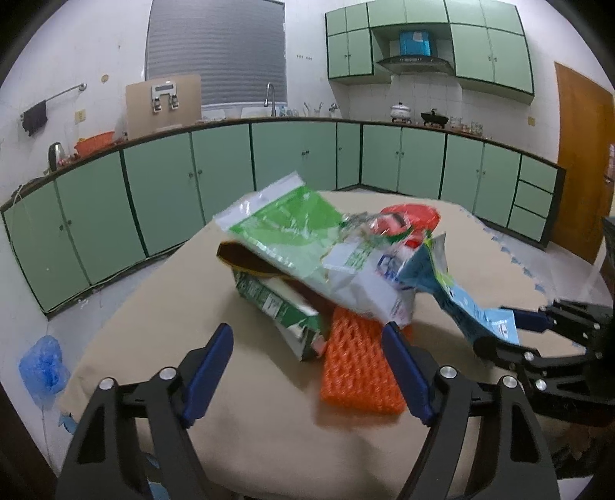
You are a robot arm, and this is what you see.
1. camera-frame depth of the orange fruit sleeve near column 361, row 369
It's about 12.8 centimetres away.
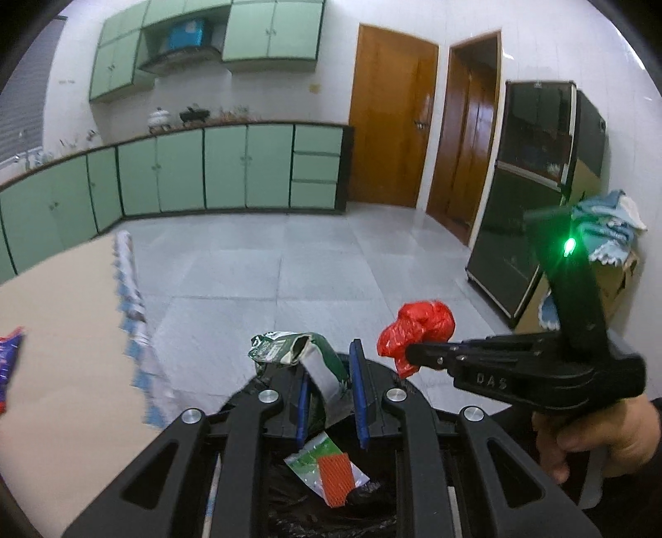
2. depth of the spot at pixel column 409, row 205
It's about 261.4 centimetres away.
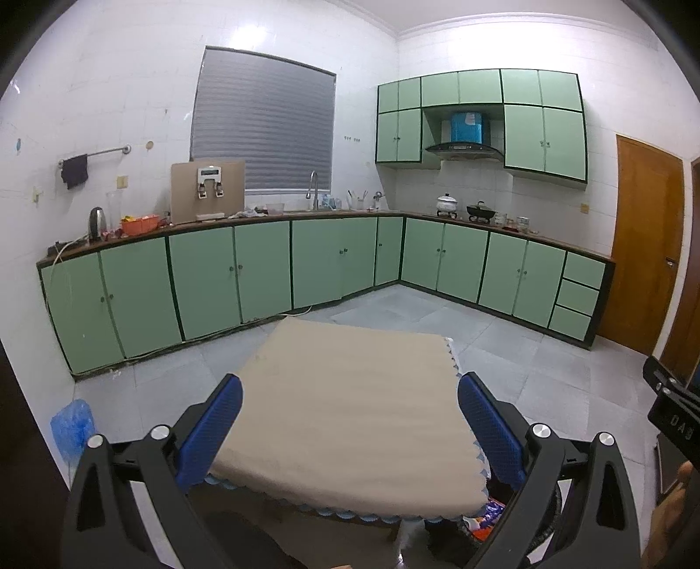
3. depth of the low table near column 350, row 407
It's about 52.2 centimetres away.
